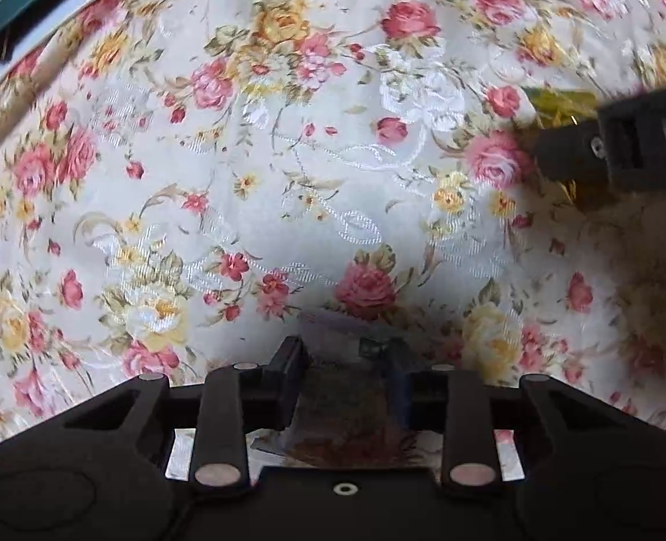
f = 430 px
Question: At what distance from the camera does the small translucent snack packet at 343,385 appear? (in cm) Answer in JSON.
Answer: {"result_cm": 16.9}

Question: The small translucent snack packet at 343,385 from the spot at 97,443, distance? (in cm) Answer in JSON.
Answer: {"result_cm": 11.5}

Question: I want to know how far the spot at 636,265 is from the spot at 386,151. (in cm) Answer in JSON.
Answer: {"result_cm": 12.9}

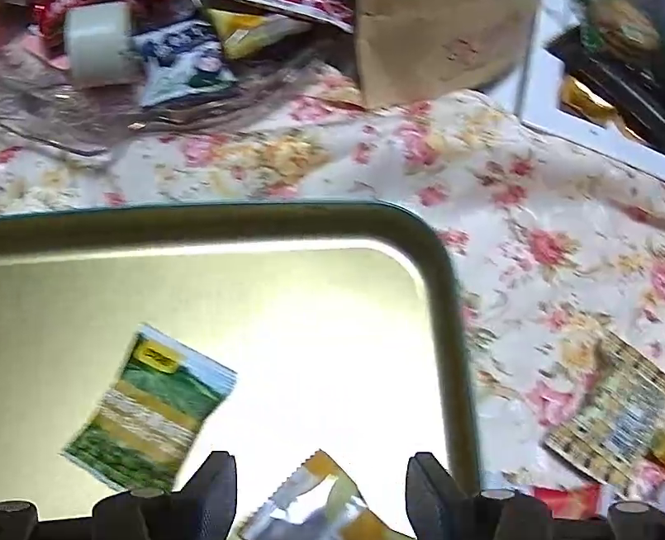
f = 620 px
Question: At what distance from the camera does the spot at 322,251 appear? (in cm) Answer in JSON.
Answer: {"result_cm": 30.7}

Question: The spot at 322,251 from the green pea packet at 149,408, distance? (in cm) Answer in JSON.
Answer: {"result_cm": 11.4}

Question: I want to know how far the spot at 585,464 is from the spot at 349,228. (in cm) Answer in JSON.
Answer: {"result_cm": 16.5}

